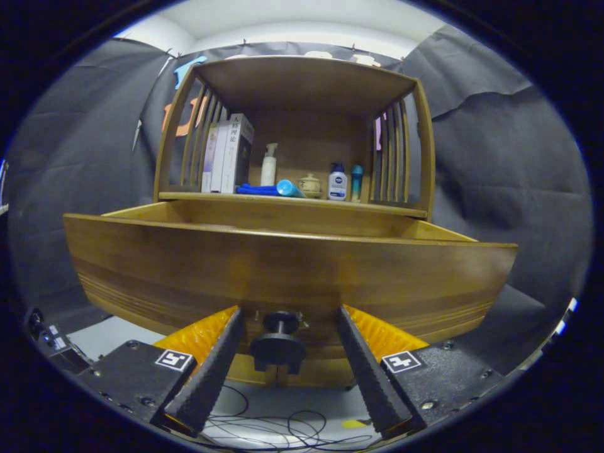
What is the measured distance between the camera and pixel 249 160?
0.629 m

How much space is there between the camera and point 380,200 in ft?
1.861

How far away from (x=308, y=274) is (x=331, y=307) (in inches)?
1.51

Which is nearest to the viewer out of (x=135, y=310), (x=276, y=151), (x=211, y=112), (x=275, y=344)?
(x=275, y=344)

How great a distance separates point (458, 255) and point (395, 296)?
72 mm

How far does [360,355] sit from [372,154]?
69.3 cm

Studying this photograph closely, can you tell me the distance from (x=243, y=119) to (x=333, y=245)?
551mm

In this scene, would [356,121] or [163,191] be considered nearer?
[163,191]

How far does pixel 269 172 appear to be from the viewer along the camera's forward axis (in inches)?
23.99

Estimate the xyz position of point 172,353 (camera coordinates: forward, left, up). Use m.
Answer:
(0.060, 0.060, -0.068)

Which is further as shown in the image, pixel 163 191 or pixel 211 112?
pixel 211 112

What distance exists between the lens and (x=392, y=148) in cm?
48.7

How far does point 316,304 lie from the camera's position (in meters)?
0.141

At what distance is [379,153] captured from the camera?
1.964 ft

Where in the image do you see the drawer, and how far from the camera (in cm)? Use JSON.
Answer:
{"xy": [290, 270], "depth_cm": 13.3}

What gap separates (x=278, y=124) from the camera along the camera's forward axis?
2.026ft

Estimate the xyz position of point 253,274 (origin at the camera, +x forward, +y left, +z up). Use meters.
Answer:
(0.133, 0.033, -0.037)

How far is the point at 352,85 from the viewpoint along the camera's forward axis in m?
0.393
